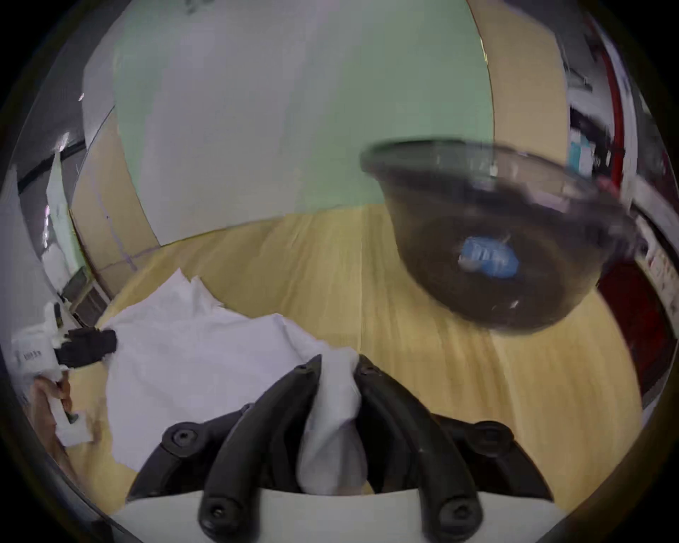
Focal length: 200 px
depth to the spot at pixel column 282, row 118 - 13.8 in
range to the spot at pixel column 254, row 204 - 19.1 in
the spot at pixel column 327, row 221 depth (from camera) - 17.8 in
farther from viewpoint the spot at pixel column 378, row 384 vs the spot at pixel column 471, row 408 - the spot at pixel column 471, row 408
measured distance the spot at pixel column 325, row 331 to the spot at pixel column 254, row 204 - 16.5 in
